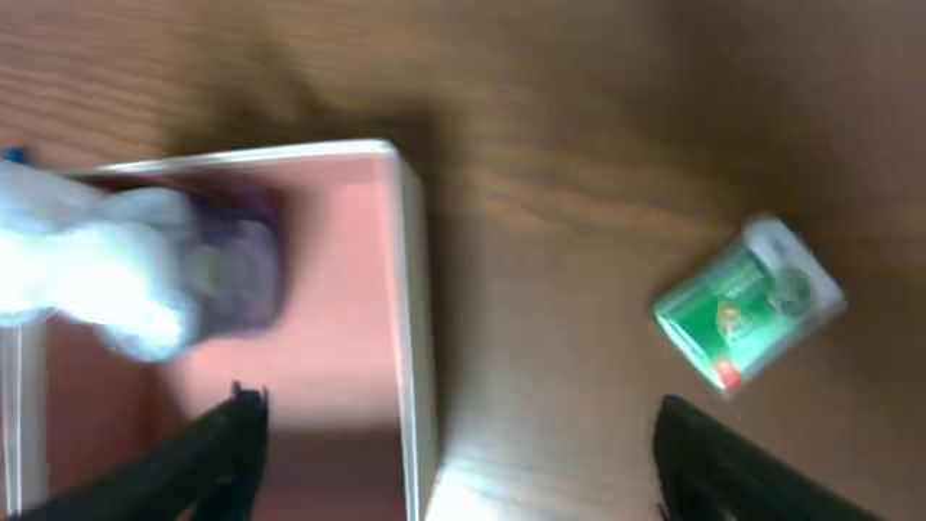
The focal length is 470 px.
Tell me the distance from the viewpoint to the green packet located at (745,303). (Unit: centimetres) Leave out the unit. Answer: 25.8
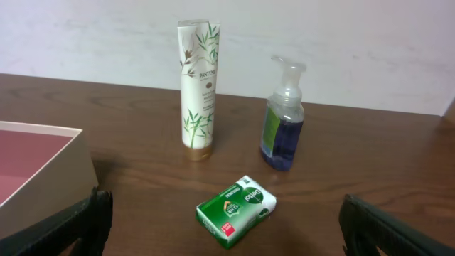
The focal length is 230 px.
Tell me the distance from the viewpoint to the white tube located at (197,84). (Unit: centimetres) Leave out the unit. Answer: 31.3
